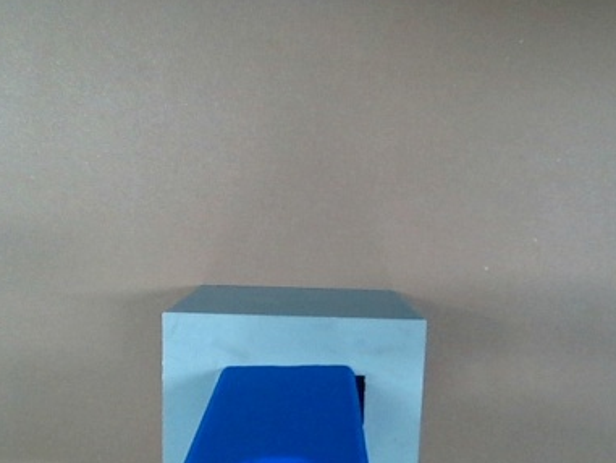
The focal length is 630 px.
From the lens, the surface at (x=594, y=319) is about 29 centimetres away.
From the viewpoint of this photo, the surface at (x=282, y=21) is 29 centimetres away.
Along the camera's viewing axis, the surface at (x=147, y=199) is 29 centimetres out.
The direct distance between the surface at (x=265, y=102) and the surface at (x=498, y=293) works out to 14 centimetres.
The surface at (x=448, y=386) lies at roughly 29 centimetres from the camera.
The direct distance between the surface at (x=147, y=199) and the surface at (x=282, y=21) works out to 10 centimetres.
The depth at the surface at (x=514, y=378) is 29 centimetres.
